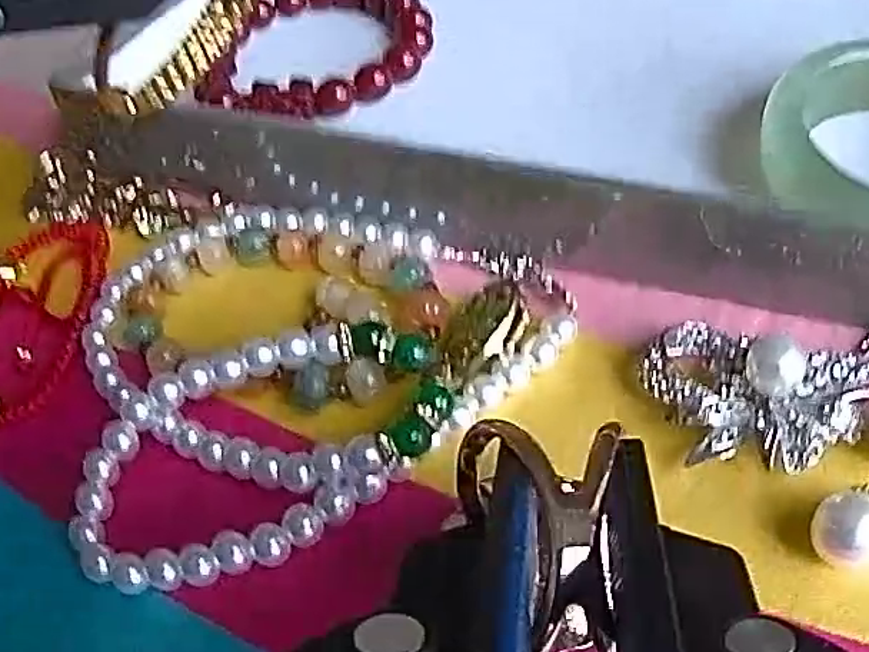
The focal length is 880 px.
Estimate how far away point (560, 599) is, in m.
0.11
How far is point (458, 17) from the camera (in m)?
0.28
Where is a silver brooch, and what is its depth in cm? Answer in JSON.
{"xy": [788, 395], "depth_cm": 15.9}
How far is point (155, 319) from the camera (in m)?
0.19
